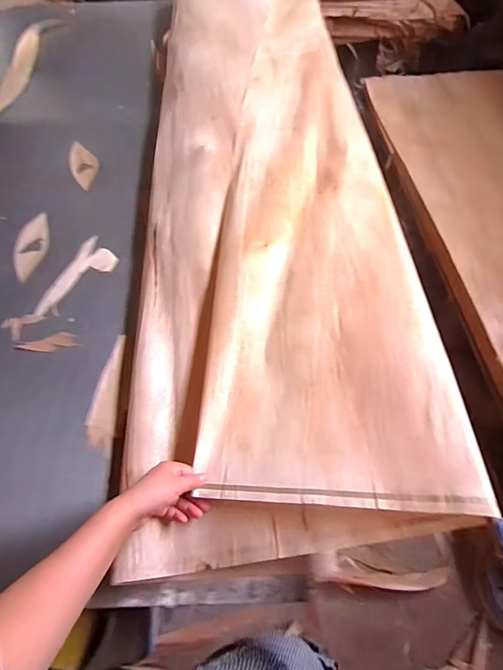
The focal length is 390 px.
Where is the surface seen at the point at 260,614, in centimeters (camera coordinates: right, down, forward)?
(2.6, 80.1, 119.5)

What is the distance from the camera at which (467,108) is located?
207.2 cm

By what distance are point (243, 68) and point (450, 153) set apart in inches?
47.39

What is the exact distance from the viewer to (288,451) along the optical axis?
578 millimetres

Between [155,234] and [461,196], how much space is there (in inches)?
58.35

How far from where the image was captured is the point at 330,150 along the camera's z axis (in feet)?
3.00

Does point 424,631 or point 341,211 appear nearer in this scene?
point 341,211

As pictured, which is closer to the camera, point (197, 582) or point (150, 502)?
point (150, 502)

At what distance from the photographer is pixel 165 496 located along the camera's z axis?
514mm

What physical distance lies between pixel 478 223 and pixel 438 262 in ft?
0.81

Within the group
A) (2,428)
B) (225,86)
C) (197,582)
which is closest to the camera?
(197,582)

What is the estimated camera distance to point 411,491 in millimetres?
493

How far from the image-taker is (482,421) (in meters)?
1.48

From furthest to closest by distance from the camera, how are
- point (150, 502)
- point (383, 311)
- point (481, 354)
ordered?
1. point (481, 354)
2. point (383, 311)
3. point (150, 502)

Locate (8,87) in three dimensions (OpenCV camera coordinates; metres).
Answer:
(-0.958, -0.980, 1.492)

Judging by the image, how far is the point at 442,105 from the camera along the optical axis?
6.924ft

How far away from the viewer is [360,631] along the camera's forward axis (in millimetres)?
1189

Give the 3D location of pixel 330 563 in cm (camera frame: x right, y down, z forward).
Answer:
(11.5, 33.1, 59.9)

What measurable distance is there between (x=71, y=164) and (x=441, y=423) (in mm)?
1184

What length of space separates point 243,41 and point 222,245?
37.22 inches

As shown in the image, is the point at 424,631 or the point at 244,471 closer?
the point at 244,471

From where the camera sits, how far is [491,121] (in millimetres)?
1998

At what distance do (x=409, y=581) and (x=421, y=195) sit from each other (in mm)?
1512
